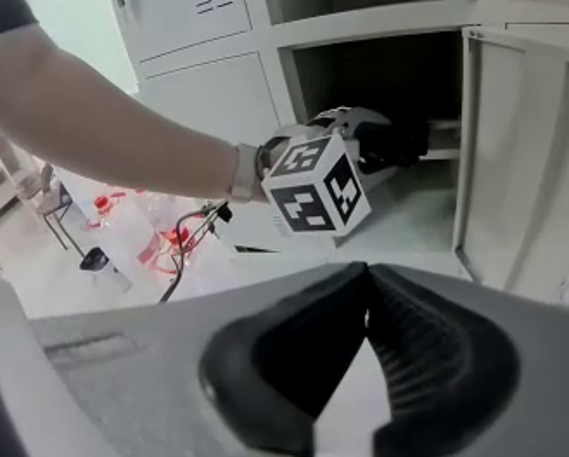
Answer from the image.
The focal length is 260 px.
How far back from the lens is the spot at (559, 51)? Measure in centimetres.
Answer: Looks like 8.7 centimetres.
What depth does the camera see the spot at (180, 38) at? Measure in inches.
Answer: Somewhere near 13.6 inches.
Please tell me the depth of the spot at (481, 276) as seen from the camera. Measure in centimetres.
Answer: I'd estimate 37.8 centimetres.
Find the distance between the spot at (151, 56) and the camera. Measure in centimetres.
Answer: The camera is 39.4 centimetres from the spot at (151, 56).
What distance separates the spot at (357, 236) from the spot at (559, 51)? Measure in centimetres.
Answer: My estimate is 51.6 centimetres.
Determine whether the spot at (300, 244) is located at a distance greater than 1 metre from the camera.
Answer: Nope.
